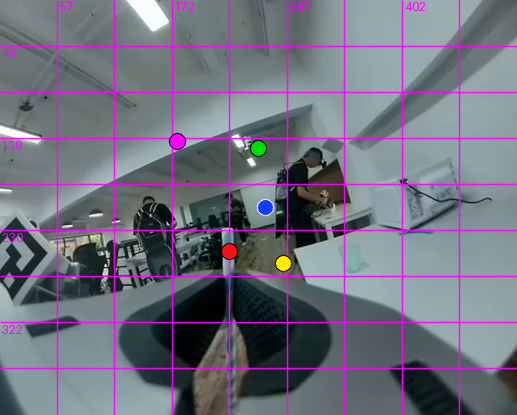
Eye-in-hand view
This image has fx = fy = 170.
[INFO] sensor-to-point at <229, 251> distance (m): 0.1
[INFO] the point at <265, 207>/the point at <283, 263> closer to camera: point at <283, 263>
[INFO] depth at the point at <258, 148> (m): 4.9
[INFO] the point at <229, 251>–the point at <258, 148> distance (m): 5.1
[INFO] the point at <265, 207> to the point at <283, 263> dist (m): 2.3
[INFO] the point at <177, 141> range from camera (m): 2.1
